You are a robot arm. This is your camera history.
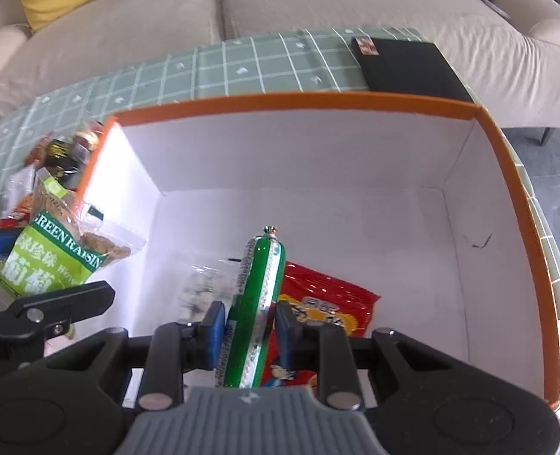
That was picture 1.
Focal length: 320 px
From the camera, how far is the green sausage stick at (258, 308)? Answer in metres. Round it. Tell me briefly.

Roughly 0.14 metres from the viewpoint.

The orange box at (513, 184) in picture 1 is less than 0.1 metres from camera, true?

No

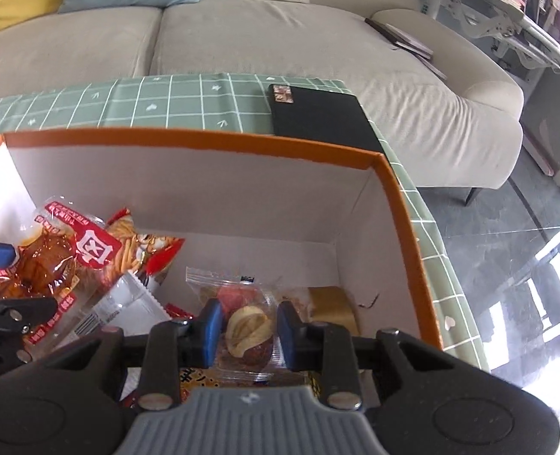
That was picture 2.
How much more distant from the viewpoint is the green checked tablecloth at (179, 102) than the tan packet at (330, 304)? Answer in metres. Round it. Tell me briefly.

Around 0.17 metres, I think.

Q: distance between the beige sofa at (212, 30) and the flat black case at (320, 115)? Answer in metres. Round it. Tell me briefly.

It comes to 0.38 metres.

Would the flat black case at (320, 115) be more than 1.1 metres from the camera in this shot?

No

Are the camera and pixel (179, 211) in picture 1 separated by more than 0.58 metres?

No

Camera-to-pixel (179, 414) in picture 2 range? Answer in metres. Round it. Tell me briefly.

0.05 metres from the camera.

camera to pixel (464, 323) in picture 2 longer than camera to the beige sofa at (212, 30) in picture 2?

No

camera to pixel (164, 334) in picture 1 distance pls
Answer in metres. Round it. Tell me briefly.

Its depth is about 0.08 metres.

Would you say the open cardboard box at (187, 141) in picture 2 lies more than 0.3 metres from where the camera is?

No

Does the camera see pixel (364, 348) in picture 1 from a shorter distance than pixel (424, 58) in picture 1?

Yes

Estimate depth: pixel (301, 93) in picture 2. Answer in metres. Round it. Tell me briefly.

0.46 metres, roughly.

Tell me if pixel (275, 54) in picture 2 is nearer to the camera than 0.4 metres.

No

